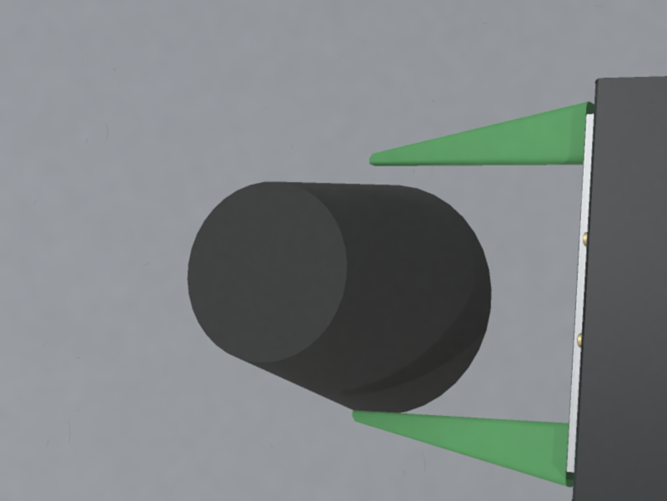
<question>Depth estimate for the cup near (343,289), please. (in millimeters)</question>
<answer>Around 644 mm</answer>
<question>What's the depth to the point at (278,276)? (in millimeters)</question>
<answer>Around 656 mm</answer>
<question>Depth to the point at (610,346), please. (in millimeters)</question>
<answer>Around 633 mm</answer>
